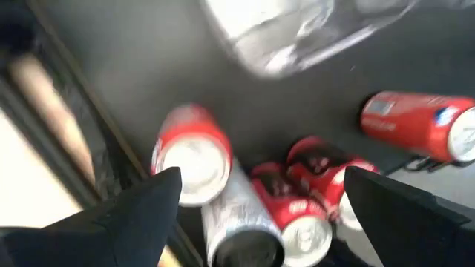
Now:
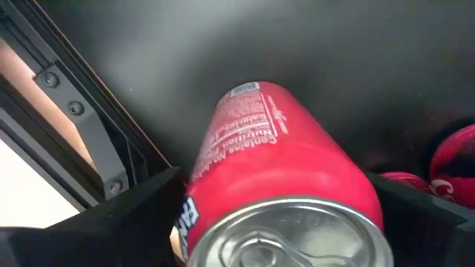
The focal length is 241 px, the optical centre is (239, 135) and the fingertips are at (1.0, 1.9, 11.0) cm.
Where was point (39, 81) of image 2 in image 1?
[63, 92]
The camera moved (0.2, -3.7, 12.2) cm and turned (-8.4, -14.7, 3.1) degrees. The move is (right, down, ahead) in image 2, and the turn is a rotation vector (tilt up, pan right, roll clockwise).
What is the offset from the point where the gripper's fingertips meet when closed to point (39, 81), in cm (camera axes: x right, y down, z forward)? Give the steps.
Same point in image 1: (63, 92)
Lens distortion: small
Without the rotation = (63, 92) rotated by (8.4, 14.7, -3.1) degrees = (138, 70)
Parallax in x = 138 - 39 = 99 px
Pixels from centre = 138 - 239 = -101 px
Depth = (focal length · move right - pixels from centre · move ahead) / parallax = (241 · 0.2 - (-101) · 12.2) / 99 = (48.2 - (-1232.2)) / 99 = 1280.4 / 99 = 12.9 cm
Right of the camera ≈ -10.9 cm
Down from the camera ≈ -2.9 cm
From the fingertips = (right, down, depth) - fingertips = (-10.9, -2.9, 12.9) - (1.0, 1.9, 11.0) = (-11.9, -4.8, 1.9) cm
Between the fingers? no
